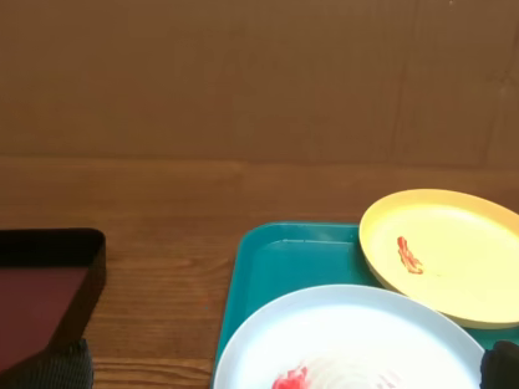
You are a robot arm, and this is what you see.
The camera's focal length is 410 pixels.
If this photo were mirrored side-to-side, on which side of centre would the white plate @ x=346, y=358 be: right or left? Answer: left
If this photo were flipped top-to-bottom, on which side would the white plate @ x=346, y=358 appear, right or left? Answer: right
